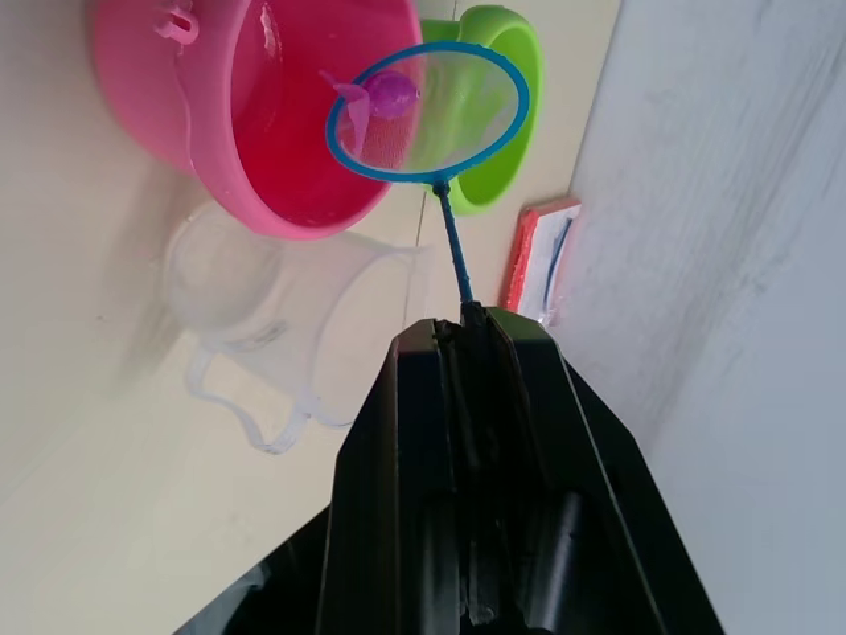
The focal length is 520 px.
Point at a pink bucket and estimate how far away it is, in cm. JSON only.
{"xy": [216, 85], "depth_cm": 14.5}
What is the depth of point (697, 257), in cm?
70.1
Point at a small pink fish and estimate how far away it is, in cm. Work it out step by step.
Location: (389, 93)
Endpoints: (347, 111), (413, 83)
Size in pixels = sqrt((413 - 347)**2 + (111 - 83)**2) = 72 px
True size ~ 2.7 cm
Distance from the camera = focal length * true size / size in pixels = 520 * 2.7 / 72 = 19.5 cm
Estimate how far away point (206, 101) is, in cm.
15.0
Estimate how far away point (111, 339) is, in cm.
24.7
